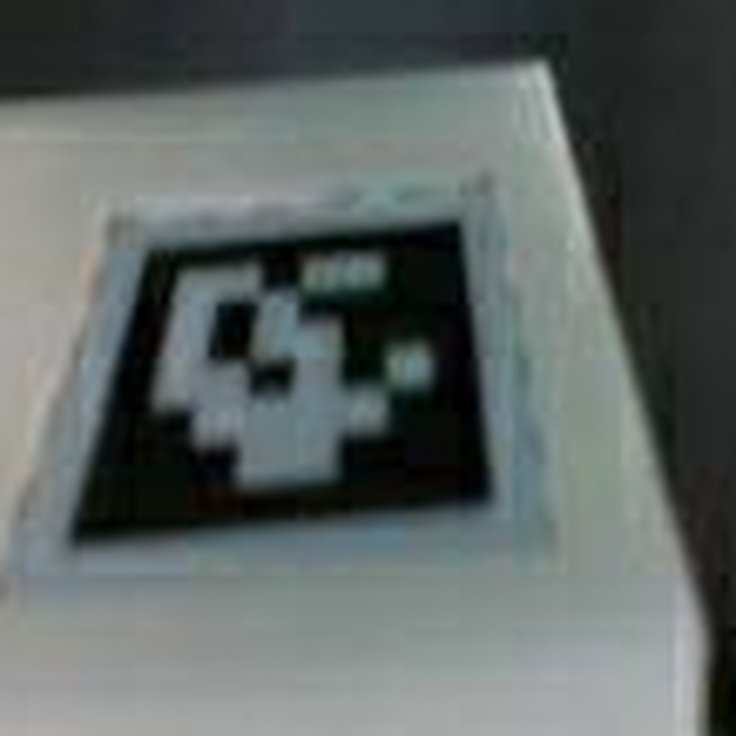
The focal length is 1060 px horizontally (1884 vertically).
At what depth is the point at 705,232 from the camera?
15.7 centimetres

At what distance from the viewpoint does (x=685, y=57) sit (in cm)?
14.9

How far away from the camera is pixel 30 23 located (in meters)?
0.14

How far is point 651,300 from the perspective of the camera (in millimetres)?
159

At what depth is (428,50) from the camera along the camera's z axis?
14.5 centimetres

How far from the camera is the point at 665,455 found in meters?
0.17

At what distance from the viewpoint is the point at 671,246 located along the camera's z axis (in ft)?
0.51

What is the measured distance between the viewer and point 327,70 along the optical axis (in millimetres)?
145

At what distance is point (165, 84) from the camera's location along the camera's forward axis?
0.14m
